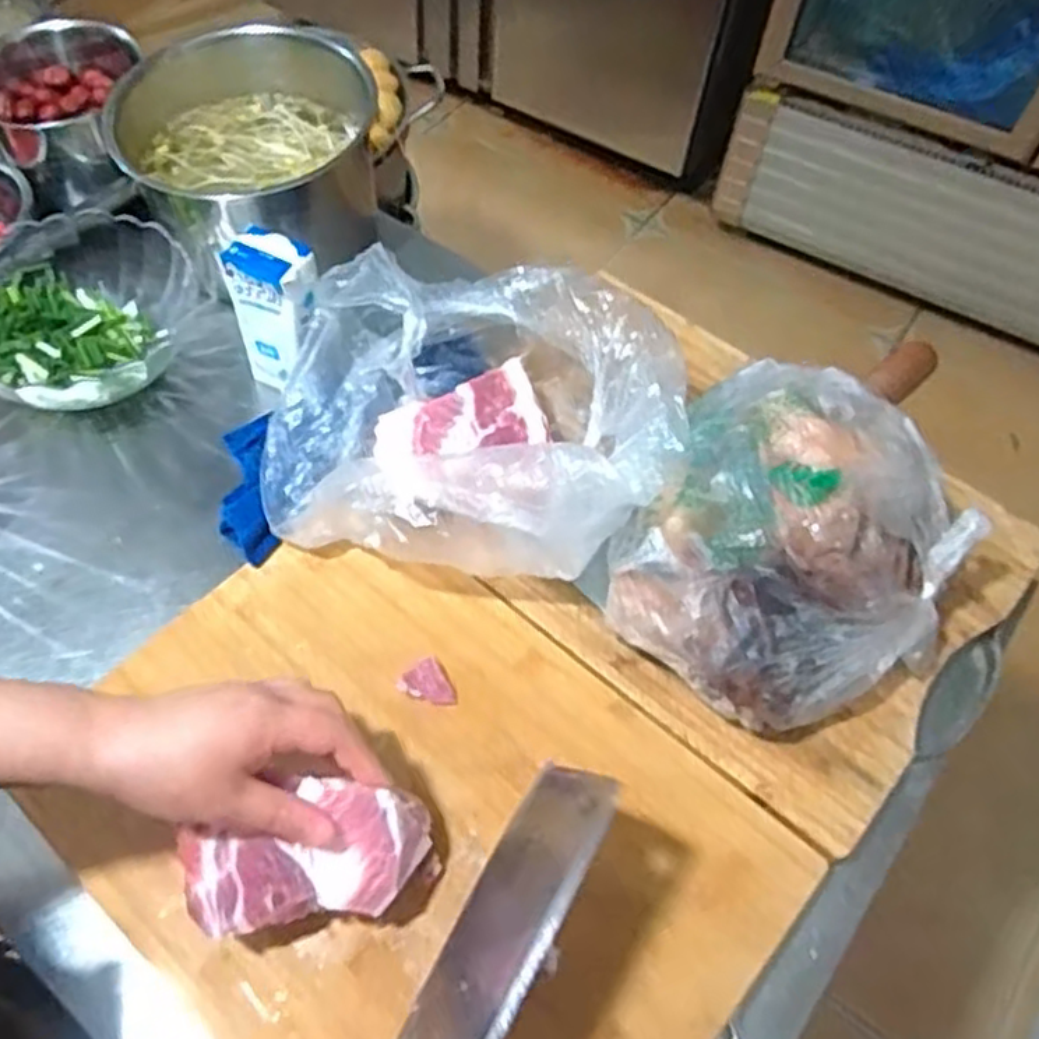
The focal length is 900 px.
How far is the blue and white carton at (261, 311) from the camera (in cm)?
68.3
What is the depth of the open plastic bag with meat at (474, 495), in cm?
60.3
